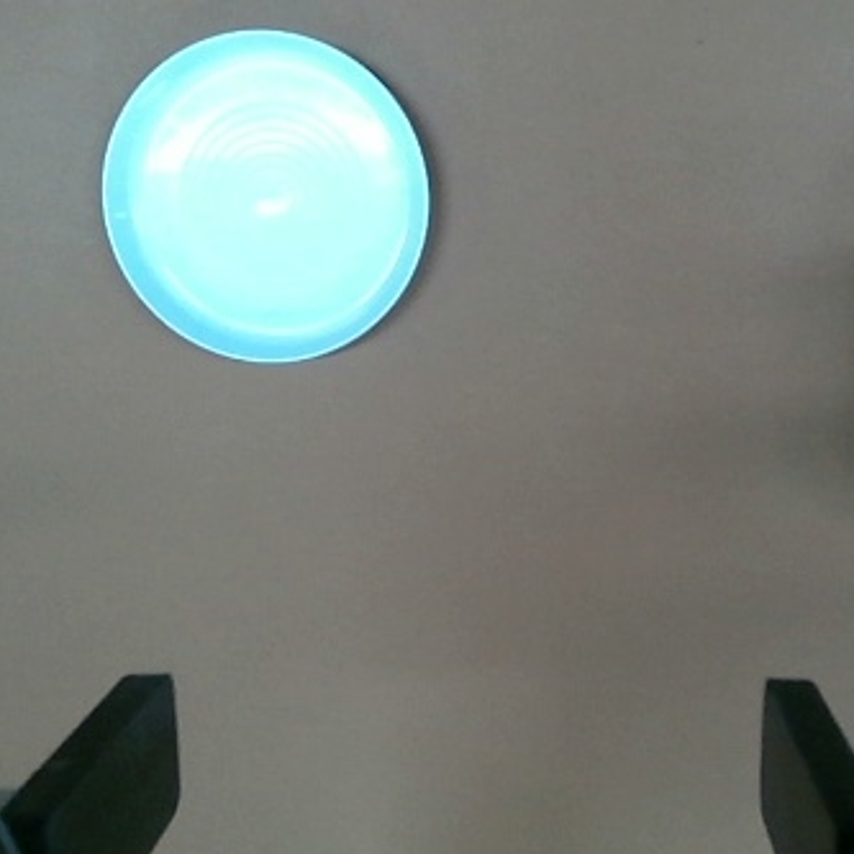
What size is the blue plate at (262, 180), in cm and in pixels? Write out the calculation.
True size ≈ 18.5 cm
Opposite edges: (266, 32), (266, 360)
Size in pixels = 360 - 32 = 328 px
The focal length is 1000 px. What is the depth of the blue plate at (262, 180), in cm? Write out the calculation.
Distance from the camera = focal length · true size / size in pixels = 1000 · 18.5 / 328 = 56.4 cm
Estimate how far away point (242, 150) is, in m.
0.568
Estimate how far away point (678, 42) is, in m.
0.558
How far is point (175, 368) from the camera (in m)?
0.596
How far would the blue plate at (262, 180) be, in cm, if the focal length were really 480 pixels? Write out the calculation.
Distance from the camera = focal length · true size / size in pixels = 480 · 18.5 / 328 = 27.1 cm
